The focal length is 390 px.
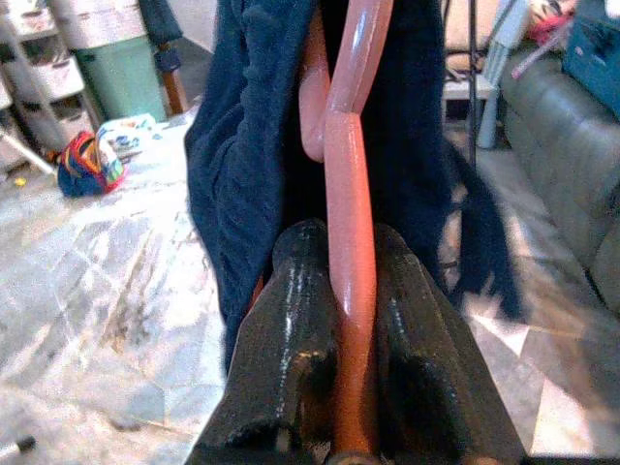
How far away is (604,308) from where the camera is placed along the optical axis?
1007 millimetres

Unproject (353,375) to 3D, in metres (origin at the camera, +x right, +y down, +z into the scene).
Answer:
(0.007, 0.023, 0.063)

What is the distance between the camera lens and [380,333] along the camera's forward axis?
0.206 ft

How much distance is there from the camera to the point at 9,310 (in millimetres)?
1212

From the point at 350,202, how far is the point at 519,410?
955 mm

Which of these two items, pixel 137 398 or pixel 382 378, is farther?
pixel 137 398

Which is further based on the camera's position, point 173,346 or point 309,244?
point 173,346

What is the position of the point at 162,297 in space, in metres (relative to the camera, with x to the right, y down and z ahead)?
(-0.454, 0.210, 1.187)

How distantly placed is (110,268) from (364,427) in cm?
144.1

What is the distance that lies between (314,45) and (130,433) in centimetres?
100.3

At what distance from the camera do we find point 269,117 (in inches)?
3.96

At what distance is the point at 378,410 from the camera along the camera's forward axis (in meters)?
0.062

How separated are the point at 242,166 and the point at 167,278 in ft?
4.063

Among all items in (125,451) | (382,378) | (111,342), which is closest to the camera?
(382,378)

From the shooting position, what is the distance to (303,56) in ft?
0.300

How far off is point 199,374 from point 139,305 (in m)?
0.339

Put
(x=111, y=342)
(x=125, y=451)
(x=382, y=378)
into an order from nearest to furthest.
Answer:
(x=382, y=378) → (x=125, y=451) → (x=111, y=342)

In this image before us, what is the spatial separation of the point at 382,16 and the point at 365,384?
0.220ft

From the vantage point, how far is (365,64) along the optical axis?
76 mm

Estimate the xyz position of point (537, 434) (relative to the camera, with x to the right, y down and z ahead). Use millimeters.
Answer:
(455, 415, 789)

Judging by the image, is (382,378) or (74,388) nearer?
(382,378)

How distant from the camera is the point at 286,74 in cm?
9.3

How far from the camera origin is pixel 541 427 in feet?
2.623
